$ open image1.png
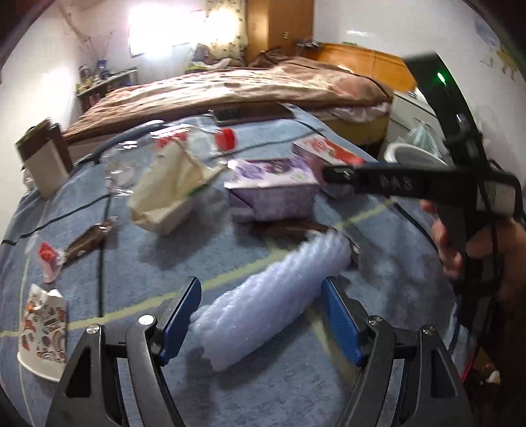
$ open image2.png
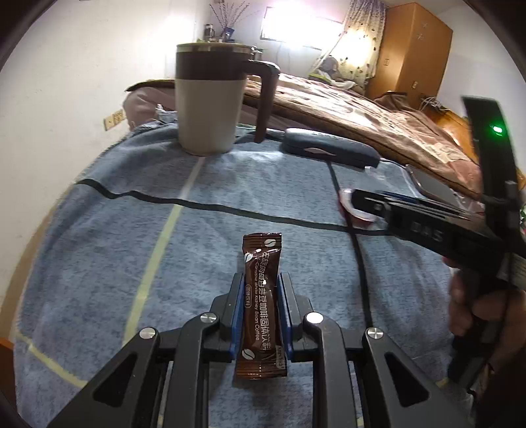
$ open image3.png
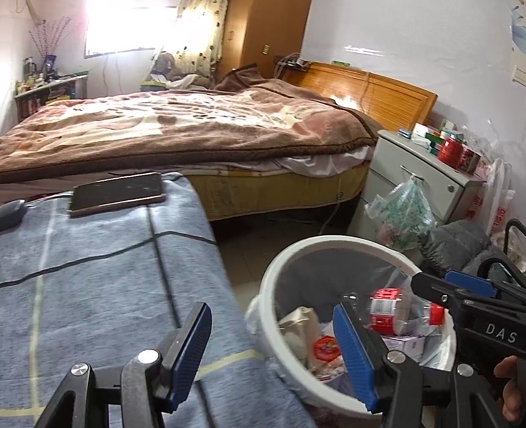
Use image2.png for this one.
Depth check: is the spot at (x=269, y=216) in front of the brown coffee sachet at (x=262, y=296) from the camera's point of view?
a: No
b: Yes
a

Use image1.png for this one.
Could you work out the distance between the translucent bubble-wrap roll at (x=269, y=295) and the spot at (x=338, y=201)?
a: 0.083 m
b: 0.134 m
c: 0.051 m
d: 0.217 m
b

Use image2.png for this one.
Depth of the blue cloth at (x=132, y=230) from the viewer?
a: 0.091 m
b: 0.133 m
b

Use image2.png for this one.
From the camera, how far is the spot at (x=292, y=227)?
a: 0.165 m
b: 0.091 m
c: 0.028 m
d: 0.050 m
a

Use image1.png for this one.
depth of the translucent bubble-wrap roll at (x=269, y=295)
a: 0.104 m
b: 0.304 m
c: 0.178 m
a

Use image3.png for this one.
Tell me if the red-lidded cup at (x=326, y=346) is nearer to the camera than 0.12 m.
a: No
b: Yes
a

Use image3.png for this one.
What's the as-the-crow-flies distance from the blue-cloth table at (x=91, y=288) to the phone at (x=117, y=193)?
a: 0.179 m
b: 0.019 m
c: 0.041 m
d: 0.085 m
a

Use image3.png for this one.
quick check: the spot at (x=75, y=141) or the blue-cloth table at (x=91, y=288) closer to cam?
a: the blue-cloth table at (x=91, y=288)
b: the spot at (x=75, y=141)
a

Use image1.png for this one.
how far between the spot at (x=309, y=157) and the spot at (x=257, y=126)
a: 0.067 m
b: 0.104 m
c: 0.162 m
c

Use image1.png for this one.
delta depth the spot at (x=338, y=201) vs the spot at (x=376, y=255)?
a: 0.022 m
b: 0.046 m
b

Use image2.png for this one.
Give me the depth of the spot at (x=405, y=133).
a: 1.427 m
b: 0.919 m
b

